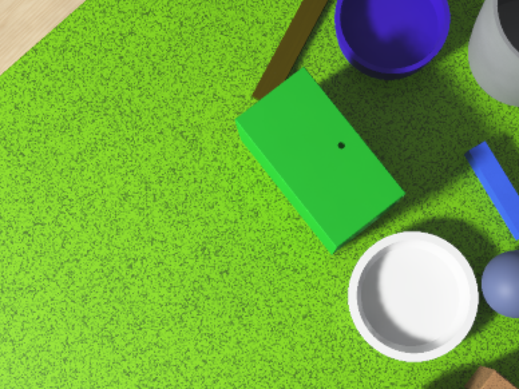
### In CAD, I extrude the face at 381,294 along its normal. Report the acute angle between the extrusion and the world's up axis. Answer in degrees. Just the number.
0

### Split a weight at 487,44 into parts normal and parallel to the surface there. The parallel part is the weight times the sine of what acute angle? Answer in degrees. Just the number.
89

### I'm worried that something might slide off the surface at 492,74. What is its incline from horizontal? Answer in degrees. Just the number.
87

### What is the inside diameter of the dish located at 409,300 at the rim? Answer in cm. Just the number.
6.7

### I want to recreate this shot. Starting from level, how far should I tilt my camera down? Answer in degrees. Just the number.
82

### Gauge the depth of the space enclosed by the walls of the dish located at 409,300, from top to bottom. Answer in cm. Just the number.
1.3

